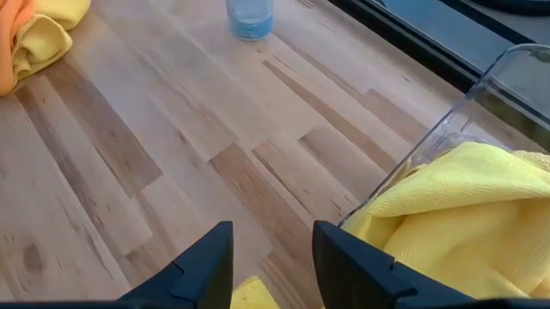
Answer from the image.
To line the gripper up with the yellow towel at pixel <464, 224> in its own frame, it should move 0.135 m to the right and 0.047 m down.
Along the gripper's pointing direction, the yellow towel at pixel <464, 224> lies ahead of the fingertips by 0.095 m.
